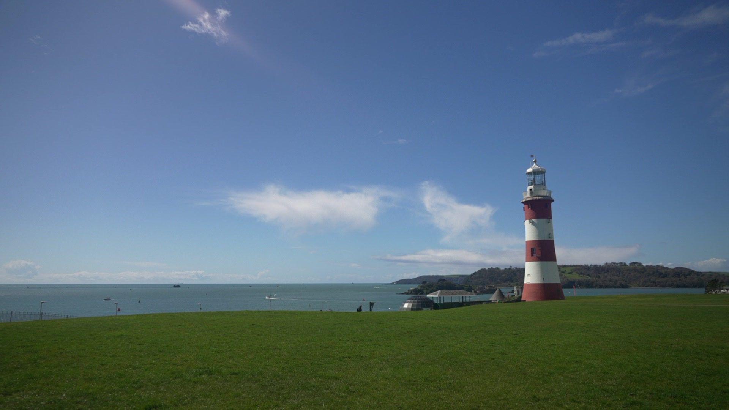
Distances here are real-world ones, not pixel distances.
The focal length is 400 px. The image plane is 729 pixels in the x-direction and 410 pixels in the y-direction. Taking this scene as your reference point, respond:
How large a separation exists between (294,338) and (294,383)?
7.08 meters

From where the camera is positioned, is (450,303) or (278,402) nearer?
(278,402)

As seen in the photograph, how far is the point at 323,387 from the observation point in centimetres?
1246

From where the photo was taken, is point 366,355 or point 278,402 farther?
point 366,355

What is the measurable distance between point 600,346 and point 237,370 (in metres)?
15.1

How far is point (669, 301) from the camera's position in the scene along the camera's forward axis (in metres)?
35.3

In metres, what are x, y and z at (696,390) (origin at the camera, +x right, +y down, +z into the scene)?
(9.78, 5.45, 11.67)

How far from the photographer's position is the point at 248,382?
12.8 meters

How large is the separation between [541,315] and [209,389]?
78.0 feet

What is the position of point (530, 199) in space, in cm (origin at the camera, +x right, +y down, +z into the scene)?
(1780, -55, 4238)

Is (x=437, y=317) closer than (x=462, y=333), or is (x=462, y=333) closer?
(x=462, y=333)

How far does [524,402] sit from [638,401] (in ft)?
10.4

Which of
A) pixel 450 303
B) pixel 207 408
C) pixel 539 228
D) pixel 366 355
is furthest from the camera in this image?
pixel 450 303

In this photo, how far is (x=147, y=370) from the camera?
1359 cm

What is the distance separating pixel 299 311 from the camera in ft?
107

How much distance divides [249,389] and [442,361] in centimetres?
733

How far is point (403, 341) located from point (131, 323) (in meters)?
15.5

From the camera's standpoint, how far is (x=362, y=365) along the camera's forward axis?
49.0 feet

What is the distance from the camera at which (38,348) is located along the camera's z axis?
1566 centimetres

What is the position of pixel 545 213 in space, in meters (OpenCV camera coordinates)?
(19.16, 0.95, 42.06)

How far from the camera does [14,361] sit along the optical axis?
13875 mm

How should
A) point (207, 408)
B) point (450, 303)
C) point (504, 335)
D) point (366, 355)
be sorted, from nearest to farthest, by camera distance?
point (207, 408) → point (366, 355) → point (504, 335) → point (450, 303)

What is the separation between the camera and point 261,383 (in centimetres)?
1277
